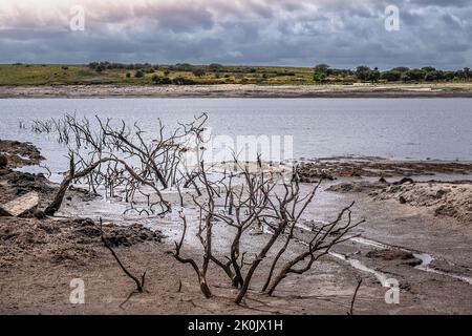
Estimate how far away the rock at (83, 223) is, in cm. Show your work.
Edge pixels: (74, 223), (94, 222)
True size ≈ 35.5 cm
Size in the image = sqrt((94 - 74)^2 + (223 - 222)^2) = 20 px
Focal length ≈ 740 px
Distance from the camera = focal length * true size / size in the image = 740 * 35.5 / 20 = 1313.5 cm
